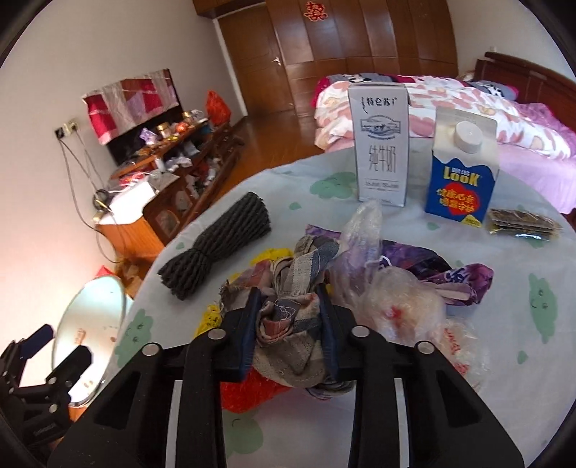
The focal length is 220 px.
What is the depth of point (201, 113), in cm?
148.0
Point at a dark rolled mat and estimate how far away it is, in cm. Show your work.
Position in the image: (219, 245)
Edge pixels: (203, 230), (226, 258)
Span in pixels = sqrt((226 - 203)**2 + (258 - 230)**2) = 36 px
True span ~ 3.4 cm
Distance = focal length * true span / span in pixels = 220 * 3.4 / 36 = 20.8 cm
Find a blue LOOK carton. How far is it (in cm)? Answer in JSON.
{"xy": [462, 172], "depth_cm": 15.4}
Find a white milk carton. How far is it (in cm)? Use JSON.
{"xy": [381, 143], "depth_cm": 18.4}
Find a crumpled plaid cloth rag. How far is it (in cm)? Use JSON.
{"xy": [291, 288], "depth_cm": 11.2}
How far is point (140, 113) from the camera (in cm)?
112.4
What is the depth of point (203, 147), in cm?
149.9
